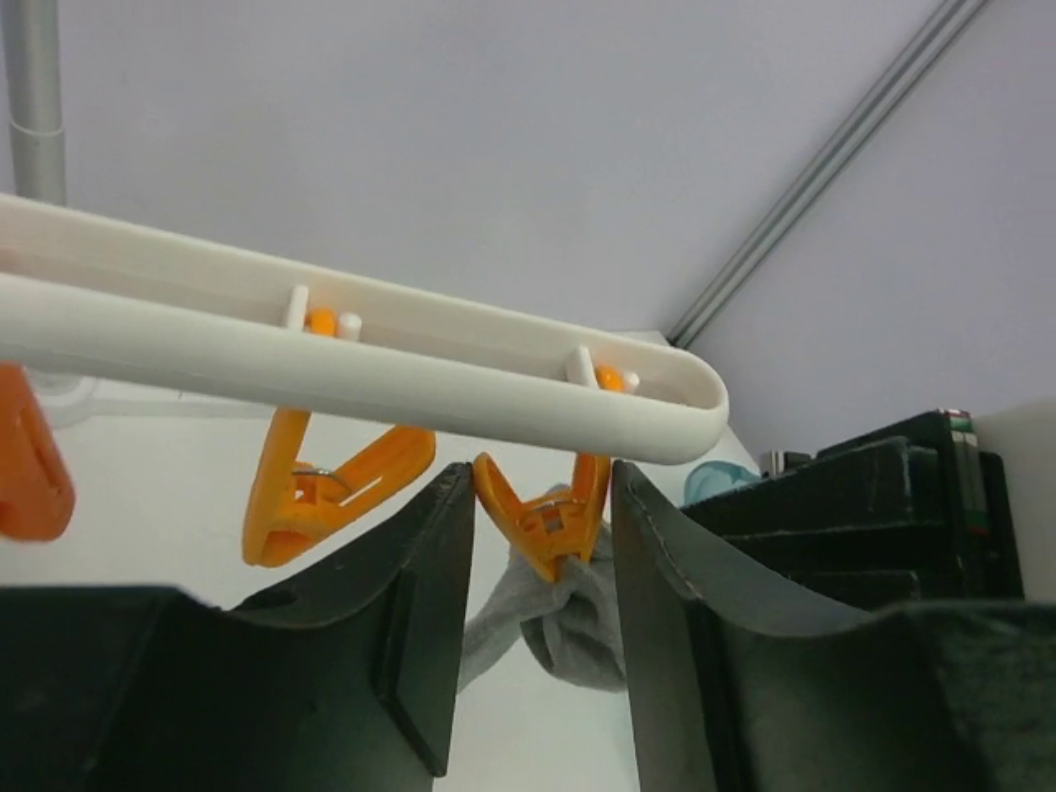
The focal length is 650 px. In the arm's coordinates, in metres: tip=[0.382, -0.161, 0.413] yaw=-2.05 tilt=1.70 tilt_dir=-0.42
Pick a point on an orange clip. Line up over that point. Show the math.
Orange clip: at (553, 520)
Spot straight below the gripper: (540, 479)
Offset right in the picture ≈ 0.007 m
Offset up in the picture ≈ -0.004 m
Picture right, in the arm's axes = (cos(yaw), sin(yaw)) = (cos(-2.05), sin(-2.05)) = (-0.461, -0.887)
Picture up, in the arm's axes = (-sin(yaw), cos(yaw)) = (0.887, -0.461)
Move = offset right × picture right + offset up × picture up = 0.007 × (-0.461, -0.887) + (-0.004) × (0.887, -0.461) = (-0.007, -0.004) m
New position = tip + move = (0.382, -0.161) + (-0.007, -0.004) = (0.375, -0.165) m
Length of the move = √((-0.007)² + (-0.004)²) = 0.008 m
Lined up already (within 0.02 m)? 0.008 < 0.02, so yes
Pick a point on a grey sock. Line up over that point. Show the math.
Grey sock: at (578, 636)
Spot straight below the gripper: (540, 479)
Offset right in the picture ≈ 0.032 m
Offset up in the picture ≈ -0.010 m
Picture right, in the arm's axes = (cos(yaw), sin(yaw)) = (cos(-2.05), sin(-2.05)) = (-0.461, -0.887)
Picture up, in the arm's axes = (-sin(yaw), cos(yaw)) = (0.887, -0.461)
Move = offset right × picture right + offset up × picture up = 0.032 × (-0.461, -0.887) + (-0.010) × (0.887, -0.461) = (-0.024, -0.024) m
New position = tip + move = (0.382, -0.161) + (-0.024, -0.024) = (0.358, -0.185) m
Length of the move = √((-0.024)² + (-0.024)²) = 0.034 m
Lined up already (within 0.02 m)? 0.034 ≥ 0.02, so no
